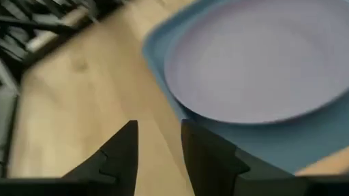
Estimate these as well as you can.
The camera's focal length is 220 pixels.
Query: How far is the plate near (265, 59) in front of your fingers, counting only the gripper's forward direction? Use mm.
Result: It's 234 mm.
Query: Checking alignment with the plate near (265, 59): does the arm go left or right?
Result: That's right.
